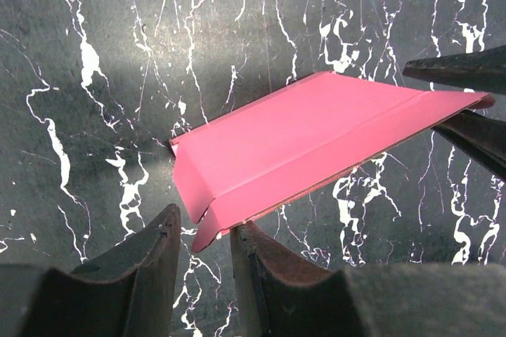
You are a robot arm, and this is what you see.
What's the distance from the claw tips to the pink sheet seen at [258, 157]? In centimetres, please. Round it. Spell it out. Four centimetres.
